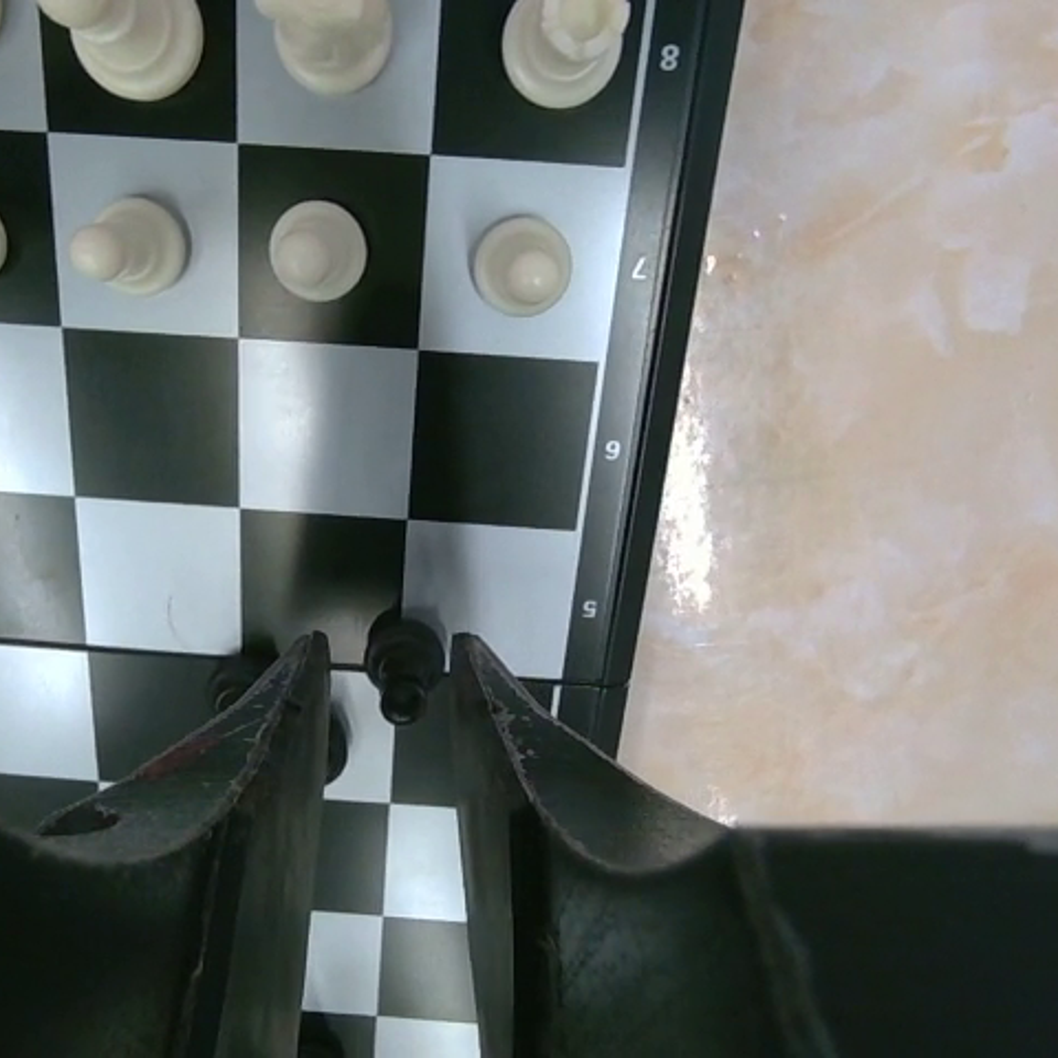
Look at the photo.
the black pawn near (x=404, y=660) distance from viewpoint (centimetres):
16.5
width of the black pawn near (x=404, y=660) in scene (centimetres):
1.4
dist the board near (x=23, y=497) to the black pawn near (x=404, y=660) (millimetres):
79
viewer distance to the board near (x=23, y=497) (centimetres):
16.3
